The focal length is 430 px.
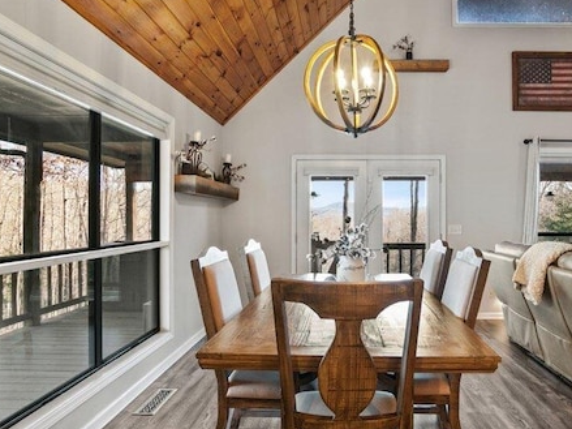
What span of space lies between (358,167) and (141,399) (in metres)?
3.32

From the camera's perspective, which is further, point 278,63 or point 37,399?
point 278,63

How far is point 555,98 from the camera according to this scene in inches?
189

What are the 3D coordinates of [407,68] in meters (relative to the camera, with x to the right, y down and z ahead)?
(1.44, -1.73, 4.94)

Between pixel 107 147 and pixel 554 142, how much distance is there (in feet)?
15.6

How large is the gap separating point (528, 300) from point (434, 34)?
3.53 metres

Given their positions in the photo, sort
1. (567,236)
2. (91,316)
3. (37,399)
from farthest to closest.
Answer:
(567,236), (91,316), (37,399)

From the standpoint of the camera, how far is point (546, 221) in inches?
191

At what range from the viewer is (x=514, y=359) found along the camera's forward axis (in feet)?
11.2

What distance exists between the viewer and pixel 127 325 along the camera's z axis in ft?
10.6

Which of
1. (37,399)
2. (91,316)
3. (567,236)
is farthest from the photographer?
(567,236)

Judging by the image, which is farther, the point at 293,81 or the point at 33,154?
the point at 293,81

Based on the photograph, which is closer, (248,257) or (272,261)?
(248,257)

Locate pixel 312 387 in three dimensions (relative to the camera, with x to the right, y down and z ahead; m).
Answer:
(0.13, 0.85, 2.08)

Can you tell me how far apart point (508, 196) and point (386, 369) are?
13.7 ft

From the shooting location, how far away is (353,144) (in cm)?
507

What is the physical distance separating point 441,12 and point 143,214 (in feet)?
13.4

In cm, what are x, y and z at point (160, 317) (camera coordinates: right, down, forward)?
(-101, 85, 366)

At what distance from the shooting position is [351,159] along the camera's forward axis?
5088mm

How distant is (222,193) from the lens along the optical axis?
4.52 meters

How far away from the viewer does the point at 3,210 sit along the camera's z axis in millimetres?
2102

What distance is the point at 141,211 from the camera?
3442 mm

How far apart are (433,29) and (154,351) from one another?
454cm
